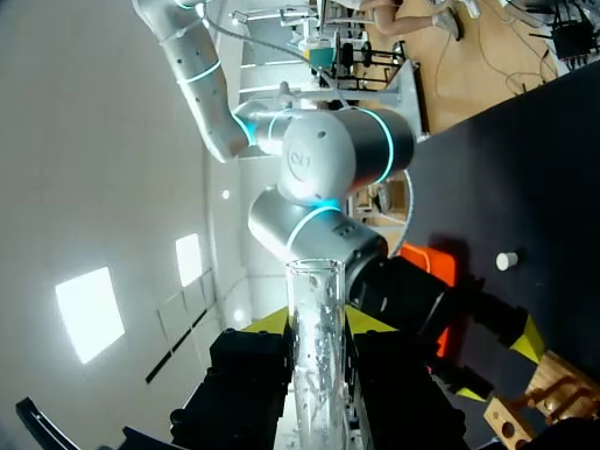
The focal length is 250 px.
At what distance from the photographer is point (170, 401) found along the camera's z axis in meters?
1.927

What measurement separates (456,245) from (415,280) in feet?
0.815

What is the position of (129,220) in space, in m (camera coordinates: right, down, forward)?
(-1.567, -0.022, 1.889)

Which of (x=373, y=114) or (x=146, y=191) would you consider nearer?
(x=373, y=114)

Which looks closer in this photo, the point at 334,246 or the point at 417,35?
the point at 334,246

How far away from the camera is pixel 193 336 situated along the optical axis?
2.871 m

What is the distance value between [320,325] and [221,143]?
52.0 cm

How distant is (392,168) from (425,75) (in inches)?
79.53

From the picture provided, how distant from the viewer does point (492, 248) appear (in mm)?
281

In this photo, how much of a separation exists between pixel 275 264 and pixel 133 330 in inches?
147.85

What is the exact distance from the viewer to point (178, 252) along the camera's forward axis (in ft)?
9.066

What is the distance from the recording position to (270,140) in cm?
45.4

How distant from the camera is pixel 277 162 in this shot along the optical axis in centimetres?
518.1

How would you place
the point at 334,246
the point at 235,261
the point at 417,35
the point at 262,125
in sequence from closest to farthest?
1. the point at 334,246
2. the point at 262,125
3. the point at 417,35
4. the point at 235,261

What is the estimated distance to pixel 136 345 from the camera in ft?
5.602

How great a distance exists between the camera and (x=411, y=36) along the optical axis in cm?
166.0

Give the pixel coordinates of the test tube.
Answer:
(315,285)

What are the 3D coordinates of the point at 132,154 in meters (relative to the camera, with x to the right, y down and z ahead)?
(-1.604, -0.645, 1.888)
